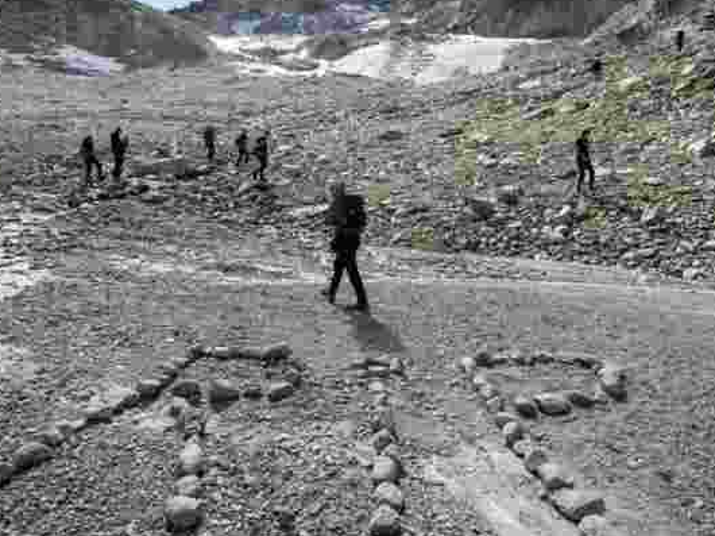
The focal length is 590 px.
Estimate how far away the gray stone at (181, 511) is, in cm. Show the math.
Edge pixels: (163, 513), (203, 513)
Real size ≈ 32.6 cm
Size in pixels = 203 - 163 = 40 px
Distance from the camera = focal length × real size / size in pixels = 590 × 32.6 / 40 = 480.9 cm
